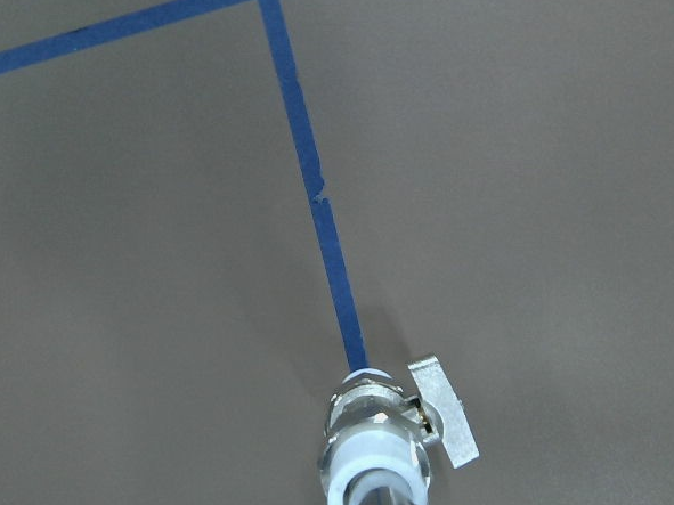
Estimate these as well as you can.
[INFO] camera depth of the spot at column 203, row 167: 26.1 cm
[INFO] the spot at column 663, row 176 distance to camera: 24.8 cm
[INFO] depth reading for the spot at column 490, row 226: 25.5 cm
[INFO] the spot at column 533, row 490 ↔ the spot at column 504, row 228 distance: 13.5 cm
[INFO] measured depth of the spot at column 278, row 146: 25.7 cm
[INFO] real distance the spot at column 663, row 176 to the spot at column 278, row 146: 18.4 cm
[INFO] the spot at column 527, row 154 depth (from camera): 25.1 cm
